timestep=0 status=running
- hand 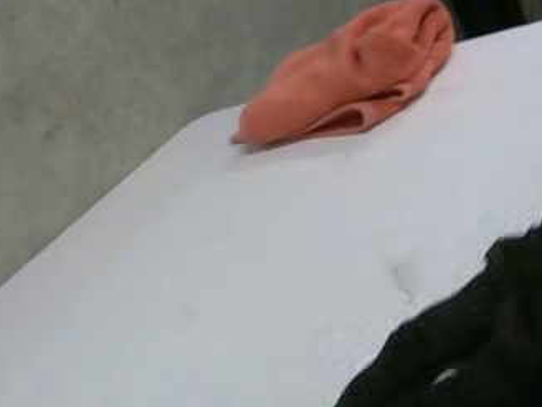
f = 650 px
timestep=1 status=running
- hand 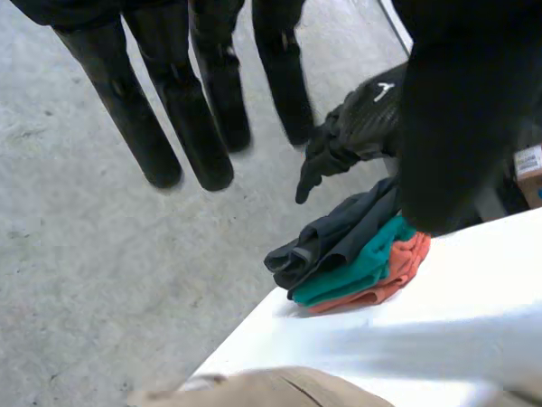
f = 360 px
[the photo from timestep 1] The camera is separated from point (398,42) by 86.8 inches.
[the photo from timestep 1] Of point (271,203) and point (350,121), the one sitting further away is point (271,203).
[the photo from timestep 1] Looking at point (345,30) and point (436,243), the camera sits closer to point (436,243).
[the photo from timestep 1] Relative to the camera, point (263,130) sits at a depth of 44.1 inches.
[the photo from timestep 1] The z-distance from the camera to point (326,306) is 24.0 inches.
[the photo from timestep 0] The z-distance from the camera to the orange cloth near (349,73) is 24.4 inches.
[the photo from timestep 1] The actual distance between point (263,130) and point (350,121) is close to 34.0 inches.
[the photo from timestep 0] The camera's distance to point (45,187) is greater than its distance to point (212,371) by 15.1 inches.
